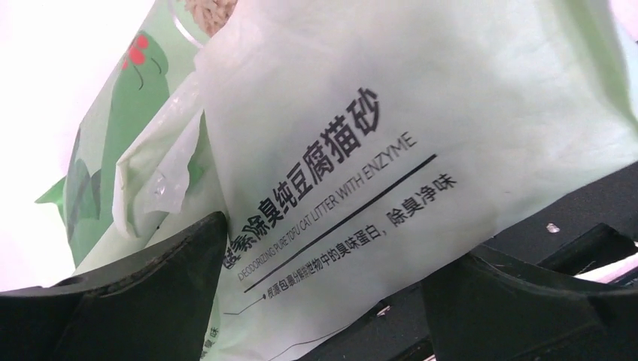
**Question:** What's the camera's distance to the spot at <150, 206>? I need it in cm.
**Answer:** approximately 13.6cm

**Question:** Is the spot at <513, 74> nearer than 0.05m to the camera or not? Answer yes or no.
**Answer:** no

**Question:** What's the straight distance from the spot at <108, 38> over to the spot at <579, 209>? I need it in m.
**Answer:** approximately 0.292m

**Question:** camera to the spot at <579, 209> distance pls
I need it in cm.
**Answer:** approximately 12.7cm

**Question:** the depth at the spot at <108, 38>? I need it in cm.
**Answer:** approximately 22.5cm

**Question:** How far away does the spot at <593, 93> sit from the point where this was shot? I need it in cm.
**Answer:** approximately 6.9cm

